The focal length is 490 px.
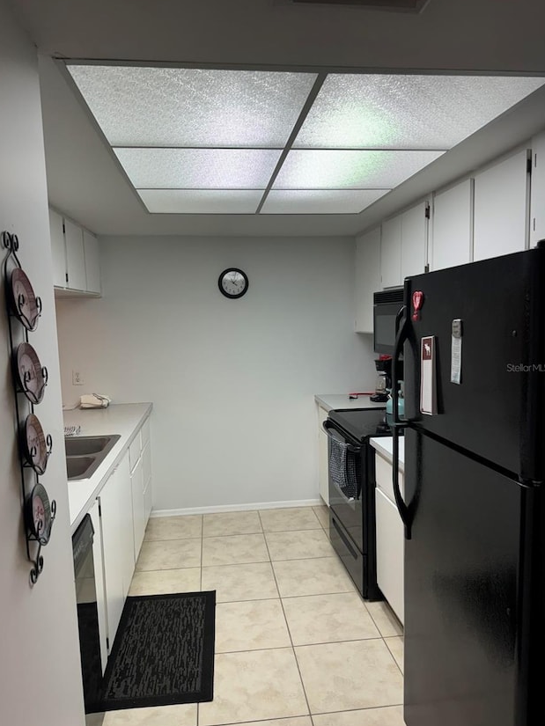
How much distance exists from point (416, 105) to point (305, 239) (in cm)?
254

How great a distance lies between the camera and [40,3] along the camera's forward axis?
105 cm

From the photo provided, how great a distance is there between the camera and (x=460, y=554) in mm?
1440

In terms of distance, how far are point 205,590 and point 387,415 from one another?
5.03 feet

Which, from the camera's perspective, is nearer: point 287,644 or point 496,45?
point 496,45

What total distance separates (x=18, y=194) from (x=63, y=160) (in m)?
1.06

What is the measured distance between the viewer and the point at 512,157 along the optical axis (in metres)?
1.96

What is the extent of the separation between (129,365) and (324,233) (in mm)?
1903

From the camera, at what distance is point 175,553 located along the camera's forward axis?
344 centimetres

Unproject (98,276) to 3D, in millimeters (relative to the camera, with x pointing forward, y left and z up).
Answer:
(3795, 1341, 664)

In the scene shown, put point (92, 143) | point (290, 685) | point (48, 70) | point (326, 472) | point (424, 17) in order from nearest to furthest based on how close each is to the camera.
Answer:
point (424, 17), point (48, 70), point (92, 143), point (290, 685), point (326, 472)

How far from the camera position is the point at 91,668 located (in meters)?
1.82

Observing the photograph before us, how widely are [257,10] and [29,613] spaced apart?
143 centimetres

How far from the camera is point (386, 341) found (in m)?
3.16

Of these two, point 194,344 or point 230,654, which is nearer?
point 230,654

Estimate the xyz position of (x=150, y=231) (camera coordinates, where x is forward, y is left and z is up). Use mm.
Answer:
(3693, 915, 987)

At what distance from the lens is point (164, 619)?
2666mm

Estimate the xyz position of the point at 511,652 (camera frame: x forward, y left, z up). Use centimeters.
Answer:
(122, -59, -72)

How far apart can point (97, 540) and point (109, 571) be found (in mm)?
314

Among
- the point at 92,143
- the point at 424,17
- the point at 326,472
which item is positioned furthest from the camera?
the point at 326,472

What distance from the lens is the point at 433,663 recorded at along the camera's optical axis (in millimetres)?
1622

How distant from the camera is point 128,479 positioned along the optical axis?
2924mm

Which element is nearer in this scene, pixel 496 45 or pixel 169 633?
pixel 496 45
